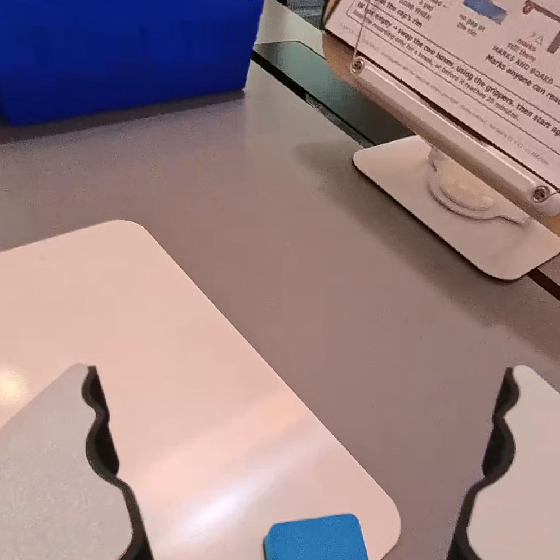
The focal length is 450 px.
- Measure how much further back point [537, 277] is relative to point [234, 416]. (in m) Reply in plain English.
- How much farther point [537, 277] is than point [234, 416] from the camera: 0.172 m.
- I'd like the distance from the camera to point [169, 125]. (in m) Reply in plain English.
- Measured from the camera, point [169, 125] is 0.522 m away.
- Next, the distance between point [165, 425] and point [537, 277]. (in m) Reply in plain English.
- Straight-line distance, point [165, 425] to point [537, 277]: 0.385 m.
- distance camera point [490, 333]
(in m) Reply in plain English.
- In this image, the depth of point [490, 333] is roughly 0.379 m.
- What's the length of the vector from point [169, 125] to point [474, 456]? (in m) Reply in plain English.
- The Euclidean distance from point [169, 125] to point [474, 456] measures 0.434 m.
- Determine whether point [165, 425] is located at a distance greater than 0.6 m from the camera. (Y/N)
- N
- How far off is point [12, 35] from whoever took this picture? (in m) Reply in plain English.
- Point [12, 35] sits 0.418 m from the camera.
